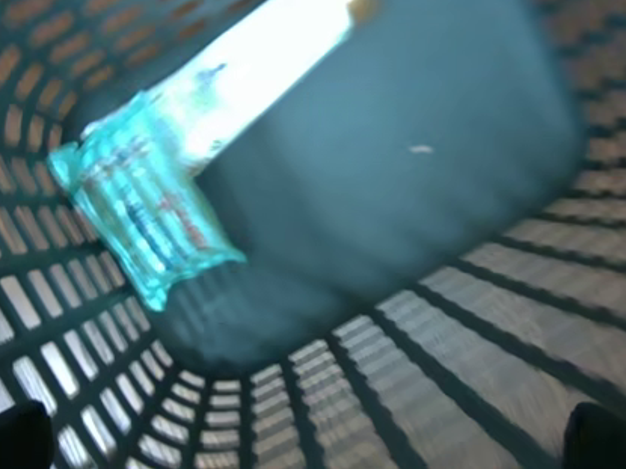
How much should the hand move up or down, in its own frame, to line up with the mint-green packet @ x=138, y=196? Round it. down by 3 centimeters
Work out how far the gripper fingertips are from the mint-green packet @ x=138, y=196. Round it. approximately 25 centimeters
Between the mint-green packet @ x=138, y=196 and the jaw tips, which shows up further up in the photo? the mint-green packet @ x=138, y=196
